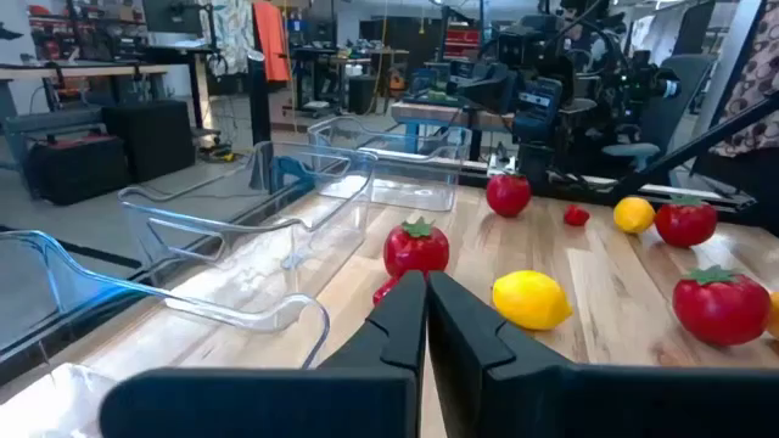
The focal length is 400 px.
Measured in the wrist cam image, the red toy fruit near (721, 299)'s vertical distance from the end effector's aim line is 118 millimetres down.
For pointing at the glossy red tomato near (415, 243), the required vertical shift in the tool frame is down.
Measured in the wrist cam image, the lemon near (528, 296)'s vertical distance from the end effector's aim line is 121 millimetres down.
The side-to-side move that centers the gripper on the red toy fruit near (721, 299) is 266 millimetres to the right.
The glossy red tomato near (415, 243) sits 279 millimetres from the gripper's fingertips.
